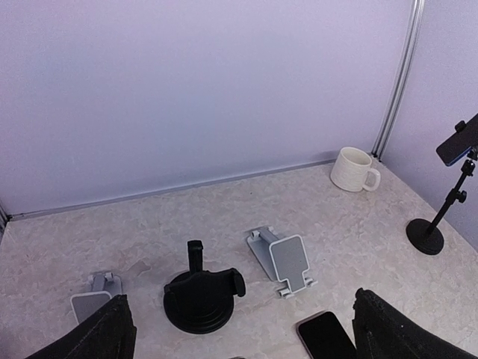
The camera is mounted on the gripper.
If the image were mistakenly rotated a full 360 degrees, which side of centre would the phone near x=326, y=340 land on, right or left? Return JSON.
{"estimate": "right"}
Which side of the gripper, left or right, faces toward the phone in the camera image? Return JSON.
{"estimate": "right"}
